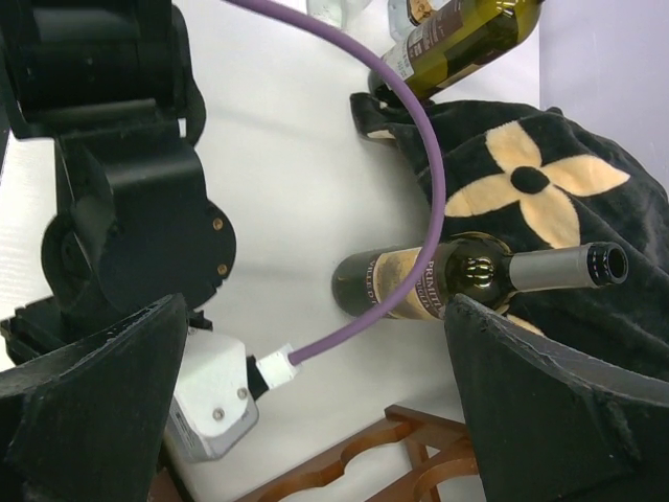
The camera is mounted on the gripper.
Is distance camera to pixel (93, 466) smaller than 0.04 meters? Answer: Nope
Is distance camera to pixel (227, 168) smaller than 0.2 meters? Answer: Nope
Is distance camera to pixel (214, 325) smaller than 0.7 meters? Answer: Yep
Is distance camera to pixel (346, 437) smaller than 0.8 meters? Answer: Yep
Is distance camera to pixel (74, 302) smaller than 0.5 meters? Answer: Yep
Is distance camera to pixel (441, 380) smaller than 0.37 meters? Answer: Nope
